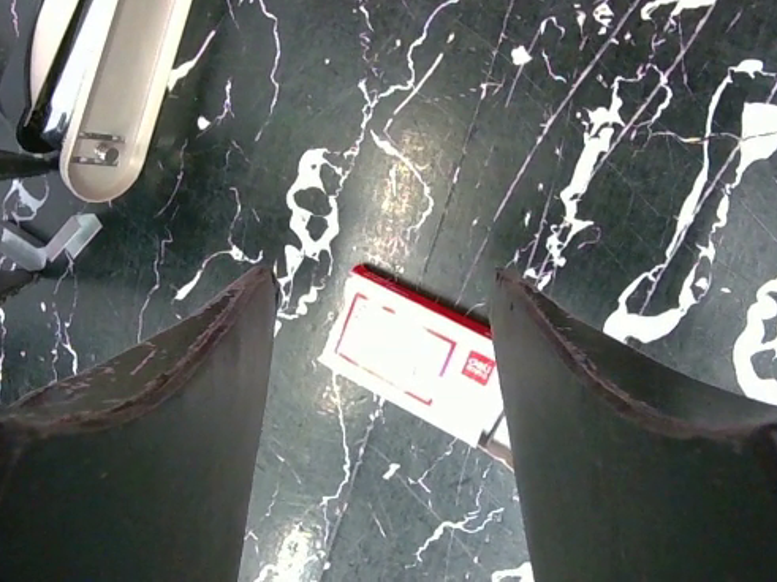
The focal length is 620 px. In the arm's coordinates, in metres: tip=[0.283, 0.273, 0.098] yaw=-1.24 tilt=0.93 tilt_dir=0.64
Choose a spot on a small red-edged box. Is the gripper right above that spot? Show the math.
Small red-edged box: pixel (402, 345)
Going straight down, the gripper lands at: (476, 261)
Offset right in the image ≈ -0.026 m
Offset up in the image ≈ -0.031 m
Image right, in the arm's axes = (cos(yaw), sin(yaw)) = (cos(-1.24), sin(-1.24)) = (0.325, -0.946)
Image up, in the arm's axes = (-sin(yaw), cos(yaw)) = (0.946, 0.325)
Move = offset right · image right + offset up · image up = -0.026 · (0.325, -0.946) + (-0.031) · (0.946, 0.325) = (-0.038, 0.015) m
New position = tip + move = (0.283, 0.273) + (-0.038, 0.015) = (0.245, 0.288) m
Length of the move = √((-0.038)² + 0.015²) = 0.041 m
Lined up (within 0.02 m)? 0.041 ≥ 0.02, so no
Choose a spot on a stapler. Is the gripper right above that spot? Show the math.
Stapler: pixel (98, 48)
Going straight down, the gripper lands at: (476, 261)
Offset right in the image ≈ -0.137 m
Offset up in the image ≈ 0.082 m
Image right, in the arm's axes = (cos(yaw), sin(yaw)) = (cos(-1.24), sin(-1.24)) = (0.325, -0.946)
Image up, in the arm's axes = (-sin(yaw), cos(yaw)) = (0.946, 0.325)
Move = offset right · image right + offset up · image up = -0.137 · (0.325, -0.946) + 0.082 · (0.946, 0.325) = (0.033, 0.156) m
New position = tip + move = (0.283, 0.273) + (0.033, 0.156) = (0.316, 0.429) m
Length of the move = √(0.033² + 0.156²) = 0.159 m
Lined up (within 0.02 m)? 0.159 ≥ 0.02, so no
